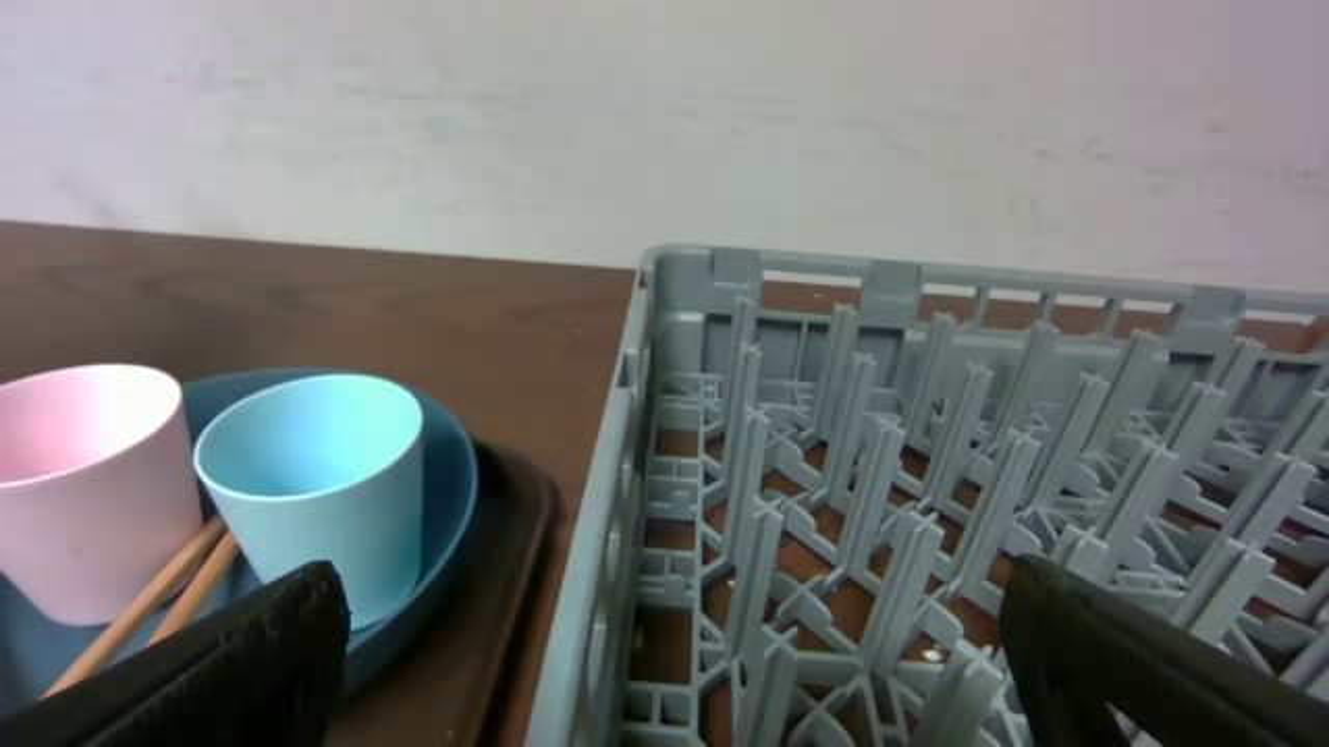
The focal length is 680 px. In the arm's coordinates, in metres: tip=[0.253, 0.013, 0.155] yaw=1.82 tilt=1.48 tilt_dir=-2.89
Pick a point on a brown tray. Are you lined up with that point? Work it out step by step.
Brown tray: pixel (422, 706)
Spot straight below the gripper: below the image
Error right in the image: about -0.083 m
Error up in the image: about 0.087 m
Image right, in the arm's axes = (cos(yaw), sin(yaw)) = (cos(1.82), sin(1.82)) = (-0.247, 0.969)
Image up, in the arm's axes = (-sin(yaw), cos(yaw)) = (-0.969, -0.247)
Move = error right * image right + error up * image up = -0.083 * (-0.247, 0.969) + 0.087 * (-0.969, -0.247) = (-0.064, -0.102) m
New position = tip + move = (0.253, 0.013) + (-0.064, -0.102) = (0.189, -0.089) m
Length of the move = sqrt((-0.064)^2 + (-0.102)^2) = 0.120 m
Lined up (within 0.02 m)? 0.120 >= 0.02, so no
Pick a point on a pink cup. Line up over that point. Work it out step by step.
Pink cup: pixel (98, 488)
Spot straight below the gripper: below the image
Error right in the image: about -0.190 m
Error up in the image: about 0.110 m
Image right, in the arm's axes = (cos(yaw), sin(yaw)) = (cos(1.82), sin(1.82)) = (-0.247, 0.969)
Image up, in the arm's axes = (-sin(yaw), cos(yaw)) = (-0.969, -0.247)
Move = error right * image right + error up * image up = -0.190 * (-0.247, 0.969) + 0.110 * (-0.969, -0.247) = (-0.060, -0.211) m
New position = tip + move = (0.253, 0.013) + (-0.060, -0.211) = (0.193, -0.198) m
Length of the move = sqrt((-0.060)^2 + (-0.211)^2) = 0.219 m
Already lined up (within 0.02 m)? 0.219 >= 0.02, so no
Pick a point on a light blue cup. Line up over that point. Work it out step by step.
Light blue cup: pixel (306, 455)
Spot straight below the gripper: below the image
Error right in the image: about -0.146 m
Error up in the image: about 0.158 m
Image right, in the arm's axes = (cos(yaw), sin(yaw)) = (cos(1.82), sin(1.82)) = (-0.247, 0.969)
Image up, in the arm's axes = (-sin(yaw), cos(yaw)) = (-0.969, -0.247)
Move = error right * image right + error up * image up = -0.146 * (-0.247, 0.969) + 0.158 * (-0.969, -0.247) = (-0.117, -0.180) m
New position = tip + move = (0.253, 0.013) + (-0.117, -0.180) = (0.136, -0.167) m
Length of the move = sqrt((-0.117)^2 + (-0.180)^2) = 0.215 m
Already lined up (within 0.02 m)? 0.215 >= 0.02, so no
